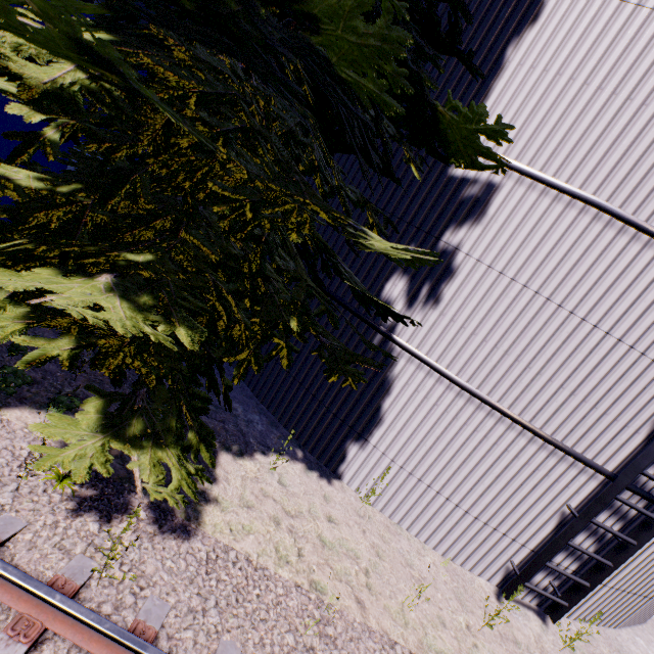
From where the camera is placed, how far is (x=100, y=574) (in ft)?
9.41

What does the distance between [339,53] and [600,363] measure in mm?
5189

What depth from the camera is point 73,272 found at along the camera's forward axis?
10.7 ft

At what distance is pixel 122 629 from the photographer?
8.43ft

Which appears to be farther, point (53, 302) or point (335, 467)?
point (335, 467)

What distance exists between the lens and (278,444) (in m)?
6.11

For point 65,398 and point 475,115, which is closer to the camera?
point 475,115

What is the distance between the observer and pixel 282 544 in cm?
439

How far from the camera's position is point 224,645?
9.86 ft

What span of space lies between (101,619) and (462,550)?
544 cm

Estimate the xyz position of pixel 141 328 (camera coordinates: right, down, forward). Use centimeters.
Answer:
(-168, 1, 296)

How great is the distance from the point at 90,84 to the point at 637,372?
7513 mm

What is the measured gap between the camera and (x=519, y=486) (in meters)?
5.30

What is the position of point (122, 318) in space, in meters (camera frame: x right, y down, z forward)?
(-1.81, -0.08, 2.88)

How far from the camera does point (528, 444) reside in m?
5.13

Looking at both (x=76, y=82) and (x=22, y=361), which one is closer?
(x=76, y=82)

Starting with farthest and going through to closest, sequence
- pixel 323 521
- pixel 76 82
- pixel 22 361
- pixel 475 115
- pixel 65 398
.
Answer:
pixel 323 521 → pixel 65 398 → pixel 475 115 → pixel 22 361 → pixel 76 82

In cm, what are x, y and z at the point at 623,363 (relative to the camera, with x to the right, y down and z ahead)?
(423, 52, 466)

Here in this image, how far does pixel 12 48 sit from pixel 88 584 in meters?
4.63

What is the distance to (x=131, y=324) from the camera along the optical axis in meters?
2.90

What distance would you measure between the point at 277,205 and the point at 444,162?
10.3 ft

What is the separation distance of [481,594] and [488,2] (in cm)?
938

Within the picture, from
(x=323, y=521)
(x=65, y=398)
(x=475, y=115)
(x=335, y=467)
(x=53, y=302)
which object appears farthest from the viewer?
(x=335, y=467)
